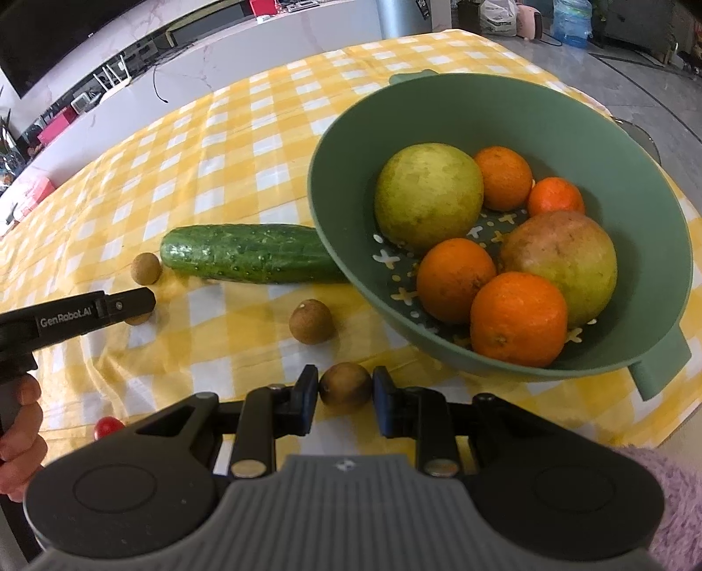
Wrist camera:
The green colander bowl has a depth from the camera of 0.163 m.
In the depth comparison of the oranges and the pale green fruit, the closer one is the oranges.
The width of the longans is 0.025 m.
